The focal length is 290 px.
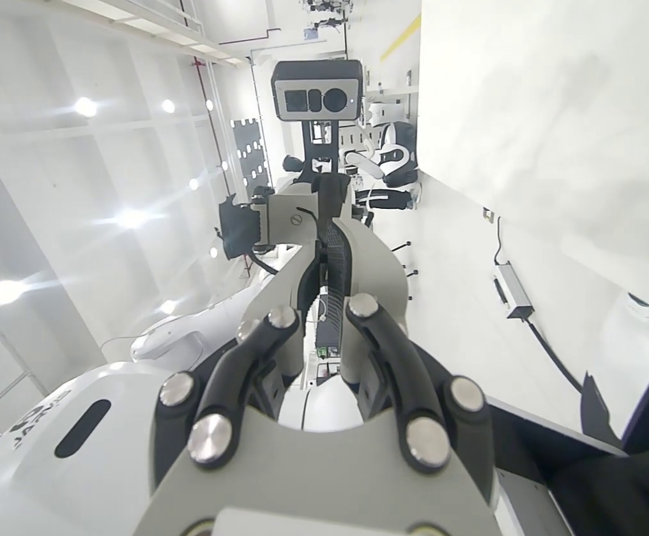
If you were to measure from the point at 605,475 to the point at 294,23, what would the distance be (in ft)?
24.817

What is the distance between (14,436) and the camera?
1.128 feet

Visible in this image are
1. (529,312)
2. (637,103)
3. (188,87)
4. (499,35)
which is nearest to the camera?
(637,103)

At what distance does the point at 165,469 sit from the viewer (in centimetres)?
6.6

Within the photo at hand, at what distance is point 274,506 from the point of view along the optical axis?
2.30 inches

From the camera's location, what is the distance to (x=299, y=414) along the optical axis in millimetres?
374

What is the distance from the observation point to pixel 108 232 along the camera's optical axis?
4.836m

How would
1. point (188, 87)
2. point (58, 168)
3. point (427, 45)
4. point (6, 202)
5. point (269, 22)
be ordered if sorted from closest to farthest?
point (427, 45)
point (6, 202)
point (58, 168)
point (269, 22)
point (188, 87)

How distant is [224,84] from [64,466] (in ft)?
27.341

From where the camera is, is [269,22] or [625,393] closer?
[625,393]

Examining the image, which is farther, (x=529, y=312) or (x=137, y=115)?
(x=137, y=115)

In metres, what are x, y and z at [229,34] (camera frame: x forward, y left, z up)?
(5.852, 2.151, 5.313)

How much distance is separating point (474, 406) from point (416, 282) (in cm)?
360.4

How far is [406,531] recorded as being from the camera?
0.057 meters

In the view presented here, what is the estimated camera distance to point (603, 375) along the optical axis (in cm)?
62.3

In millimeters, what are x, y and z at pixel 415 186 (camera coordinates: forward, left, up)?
(2991, -979, 899)

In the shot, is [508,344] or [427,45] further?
[508,344]

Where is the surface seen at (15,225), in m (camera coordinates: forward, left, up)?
(3.747, 4.171, 0.600)

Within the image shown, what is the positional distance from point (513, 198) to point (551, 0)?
177 millimetres

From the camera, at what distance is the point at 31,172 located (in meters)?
3.811

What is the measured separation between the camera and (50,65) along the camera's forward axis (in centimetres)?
388.4

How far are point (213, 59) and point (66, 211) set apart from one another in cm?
485.1

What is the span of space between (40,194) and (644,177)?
227.62 inches
